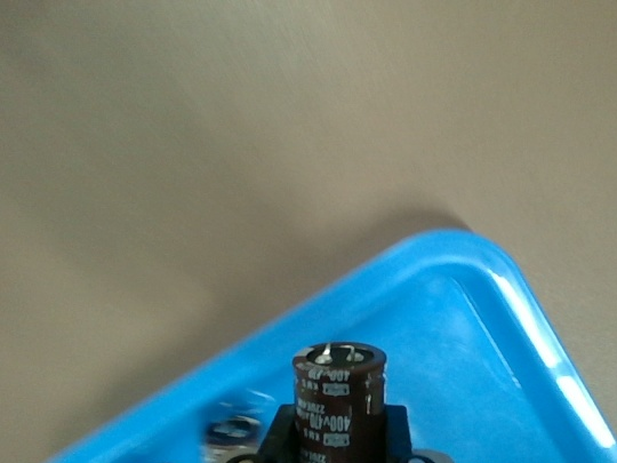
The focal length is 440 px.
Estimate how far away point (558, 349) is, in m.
0.192
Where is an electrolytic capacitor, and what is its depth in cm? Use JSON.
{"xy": [339, 417], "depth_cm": 13.2}
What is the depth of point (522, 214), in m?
0.214
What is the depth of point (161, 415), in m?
0.201
